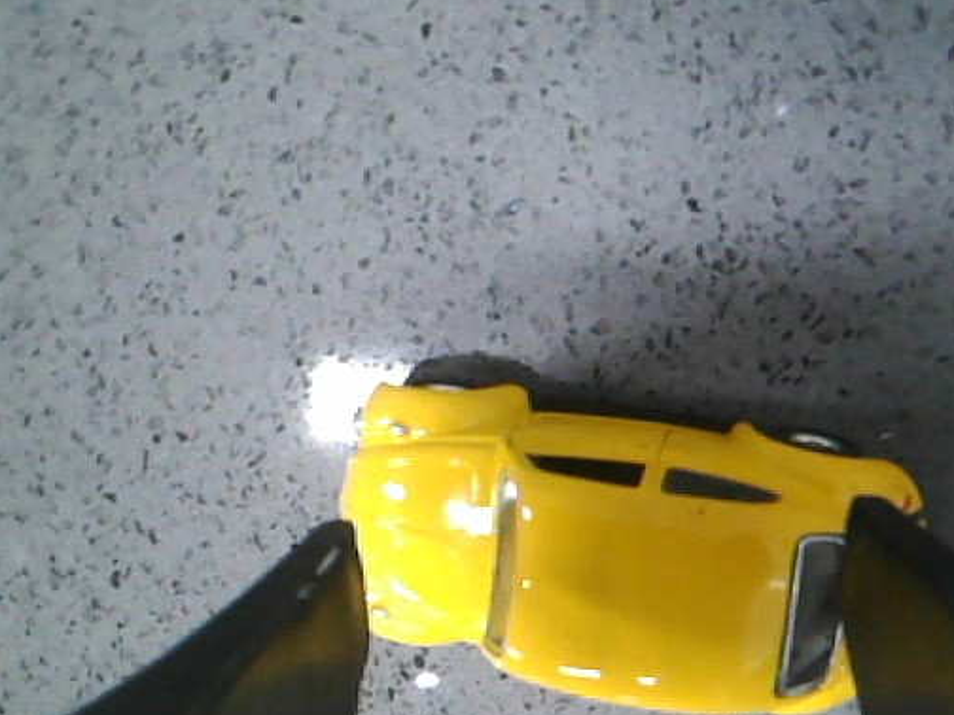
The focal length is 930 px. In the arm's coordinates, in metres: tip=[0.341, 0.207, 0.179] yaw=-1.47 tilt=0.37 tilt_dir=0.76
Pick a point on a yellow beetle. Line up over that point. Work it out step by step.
Yellow beetle: pixel (627, 560)
Going straight down, the gripper lands at: (658, 519)
Gap right in the image ~ -0.005 m
Gap up in the image ~ -0.007 m
Image right, in the arm's axes = (cos(yaw), sin(yaw)) = (cos(-1.47), sin(-1.47)) = (0.101, -0.995)
Image up, in the arm's axes = (-sin(yaw), cos(yaw)) = (0.995, 0.101)
Move = gap right * image right + gap up * image up = -0.005 * (0.101, -0.995) + (-0.007) * (0.995, 0.101) = (-0.007, 0.004) m
Goal = tip + move = (0.341, 0.207) + (-0.007, 0.004) = (0.334, 0.211) m
Length of the move = sqrt((-0.007)**2 + 0.004**2) = 0.008 m
Already lined up (within 0.02 m)? 0.008 < 0.02, so yes
